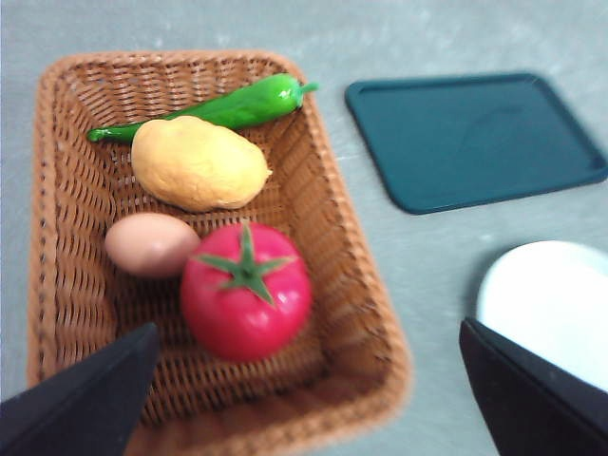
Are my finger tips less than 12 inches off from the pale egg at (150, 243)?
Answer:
Yep
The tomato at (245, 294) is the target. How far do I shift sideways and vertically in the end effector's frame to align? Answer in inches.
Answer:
Left 1.4 inches and down 1.8 inches
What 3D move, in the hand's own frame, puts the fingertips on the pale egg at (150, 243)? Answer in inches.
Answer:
Left 4.0 inches, down 1.3 inches and forward 5.8 inches
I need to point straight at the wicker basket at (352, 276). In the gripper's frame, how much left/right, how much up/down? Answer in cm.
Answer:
Right 2.6 centimetres and down 5.7 centimetres
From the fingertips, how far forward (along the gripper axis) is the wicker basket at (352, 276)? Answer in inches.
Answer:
5.8 inches
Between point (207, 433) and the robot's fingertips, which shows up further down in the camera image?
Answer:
Point (207, 433)
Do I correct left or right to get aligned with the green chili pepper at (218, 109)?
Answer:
Left
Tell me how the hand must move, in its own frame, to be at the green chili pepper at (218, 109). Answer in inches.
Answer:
Left 2.9 inches, up 1.6 inches and forward 9.6 inches
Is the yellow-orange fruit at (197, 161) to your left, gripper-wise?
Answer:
Yep
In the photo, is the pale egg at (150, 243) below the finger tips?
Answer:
Nope
